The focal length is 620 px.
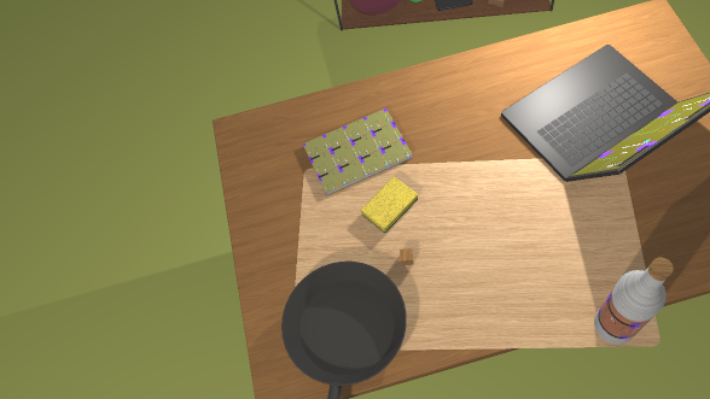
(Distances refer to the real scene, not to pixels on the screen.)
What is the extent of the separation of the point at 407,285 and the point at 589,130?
0.528 meters

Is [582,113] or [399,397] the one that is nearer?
[582,113]

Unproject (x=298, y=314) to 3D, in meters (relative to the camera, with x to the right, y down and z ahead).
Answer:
(-0.110, 0.226, 1.238)

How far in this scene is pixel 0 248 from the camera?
224.8 centimetres

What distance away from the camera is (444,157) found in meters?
1.370

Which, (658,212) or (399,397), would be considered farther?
(399,397)

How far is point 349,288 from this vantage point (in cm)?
125.7

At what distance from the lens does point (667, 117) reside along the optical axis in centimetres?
125.6

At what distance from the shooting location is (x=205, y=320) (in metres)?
2.020

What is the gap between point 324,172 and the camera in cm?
137.8

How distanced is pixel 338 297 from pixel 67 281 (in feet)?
4.282

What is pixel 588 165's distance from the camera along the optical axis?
127.1cm

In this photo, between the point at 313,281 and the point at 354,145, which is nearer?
the point at 313,281

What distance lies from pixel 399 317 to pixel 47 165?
1.759 m

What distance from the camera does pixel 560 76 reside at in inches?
55.56

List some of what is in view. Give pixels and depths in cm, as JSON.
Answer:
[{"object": "bottle", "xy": [633, 303], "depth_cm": 97.0}, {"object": "book", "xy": [356, 151], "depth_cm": 139.2}, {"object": "laptop", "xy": [604, 116], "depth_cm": 134.7}, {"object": "pan", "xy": [342, 333], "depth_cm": 121.7}]

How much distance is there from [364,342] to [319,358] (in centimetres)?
9.0

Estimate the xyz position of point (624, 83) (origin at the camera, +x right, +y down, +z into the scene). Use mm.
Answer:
(613, -263, 1378)
